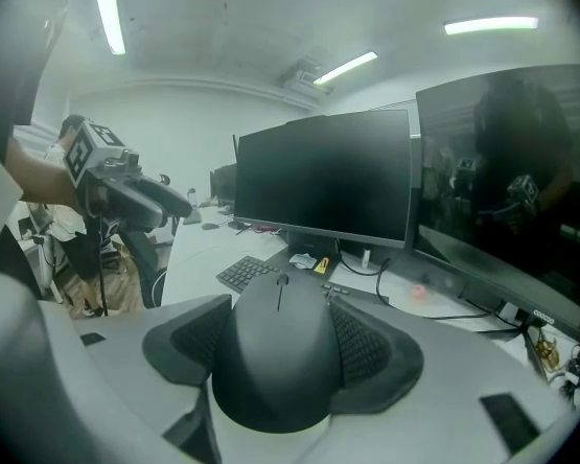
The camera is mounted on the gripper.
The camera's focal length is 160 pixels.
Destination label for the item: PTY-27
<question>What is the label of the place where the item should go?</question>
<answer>PTY-27</answer>
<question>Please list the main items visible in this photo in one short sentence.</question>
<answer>The photo shows monitors, a keyboard, a computer mouse, cables, a desk, ceiling lights and a person with a gripper device.</answer>
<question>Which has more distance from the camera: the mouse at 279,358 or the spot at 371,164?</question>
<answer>spot at 371,164</answer>
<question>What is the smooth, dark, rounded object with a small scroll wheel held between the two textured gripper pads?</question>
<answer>A computer mouse</answer>
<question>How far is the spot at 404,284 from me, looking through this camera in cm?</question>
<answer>37</answer>
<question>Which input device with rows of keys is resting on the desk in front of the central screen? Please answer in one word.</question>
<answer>Keyboard</answer>
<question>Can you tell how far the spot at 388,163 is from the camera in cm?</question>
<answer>31</answer>
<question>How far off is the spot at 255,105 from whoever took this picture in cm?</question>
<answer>267</answer>
